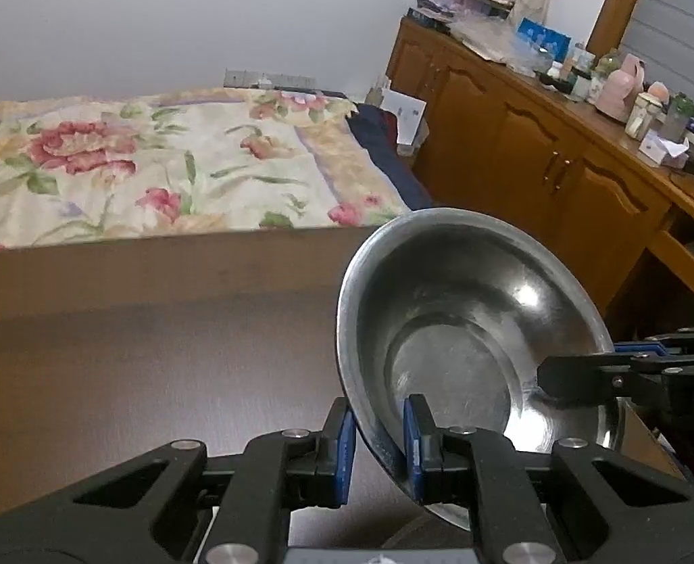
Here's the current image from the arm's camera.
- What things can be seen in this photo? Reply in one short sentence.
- There is a metal bowl, black gripper fingers, a brown surface, flowery fabric, and wooden cabinets with clutter on top.
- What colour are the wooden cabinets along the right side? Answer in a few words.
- Orange-brown
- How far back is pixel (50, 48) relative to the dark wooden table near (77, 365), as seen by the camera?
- 1.33 m
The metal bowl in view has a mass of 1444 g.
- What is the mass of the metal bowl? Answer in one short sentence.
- The metal bowl has a mass of 1444 g.
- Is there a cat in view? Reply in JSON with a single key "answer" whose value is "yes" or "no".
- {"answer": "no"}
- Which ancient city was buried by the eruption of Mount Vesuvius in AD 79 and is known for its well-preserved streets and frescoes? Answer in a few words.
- Pompeii
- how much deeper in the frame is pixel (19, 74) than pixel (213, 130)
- 0.41 m
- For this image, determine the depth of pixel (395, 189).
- 1.16 m
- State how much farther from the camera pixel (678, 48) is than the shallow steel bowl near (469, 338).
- 1.17 m
